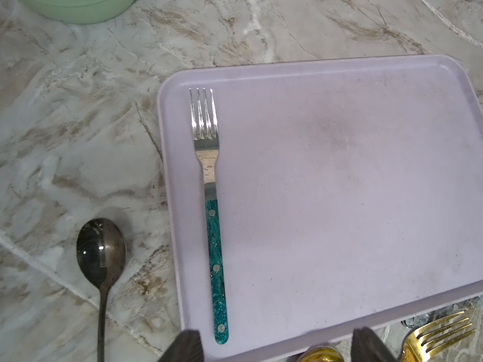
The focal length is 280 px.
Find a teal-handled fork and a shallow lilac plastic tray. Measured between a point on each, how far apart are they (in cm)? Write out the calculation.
Teal-handled fork: pixel (203, 105), depth: about 28.7 cm
Shallow lilac plastic tray: pixel (374, 224), depth: about 29.0 cm
Difference in the image plane: about 21.2 cm
Depth difference = 29.0 - 28.7 = 0.3 cm
Total distance = sqrt(difference in the image plane^2 + depth difference^2) = sqrt(21.2^2 + 0.3^2) = 21.2 cm
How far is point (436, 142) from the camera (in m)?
0.333
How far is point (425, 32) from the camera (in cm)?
38.2
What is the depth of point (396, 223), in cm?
29.5
